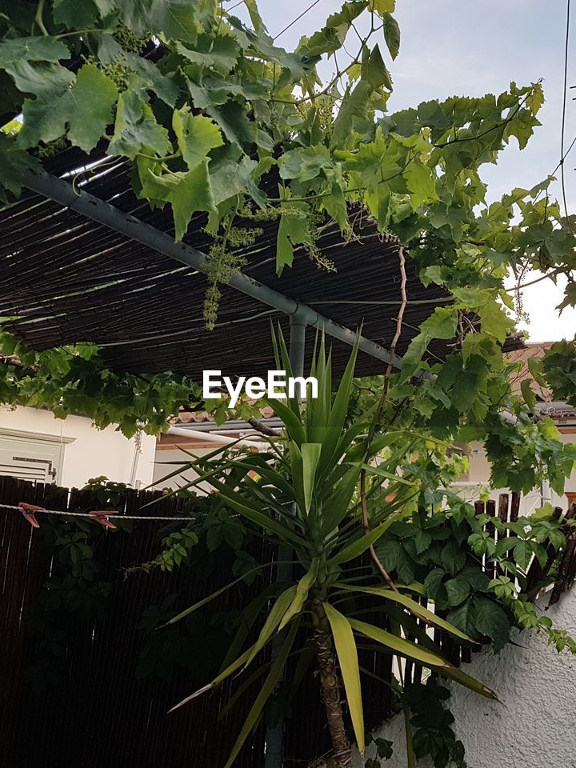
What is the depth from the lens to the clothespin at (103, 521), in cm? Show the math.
Edges: (89, 512), (117, 514)
True size across the line of sight ≈ 8.7 cm
Size in the image = √((117 − 89)² + (514 − 512)²) = 28 px
Focal length ≈ 760 px
Depth = focal length × true size ÷ size in the image = 760 × 8.7 ÷ 28 = 236.1 cm
